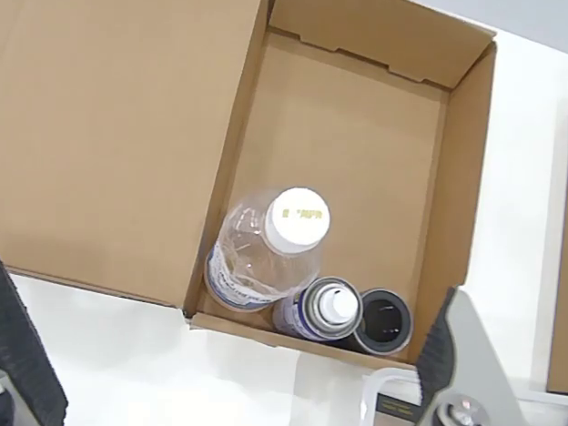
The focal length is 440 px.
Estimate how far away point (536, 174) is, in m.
0.46
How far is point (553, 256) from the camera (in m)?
0.45
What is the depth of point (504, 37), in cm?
47.7
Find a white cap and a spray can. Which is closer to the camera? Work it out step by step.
White cap: pixel (296, 216), depth ≈ 21.2 cm
Spray can: pixel (324, 312), depth ≈ 29.9 cm
Comparison: 21.2 < 29.9
Answer: white cap
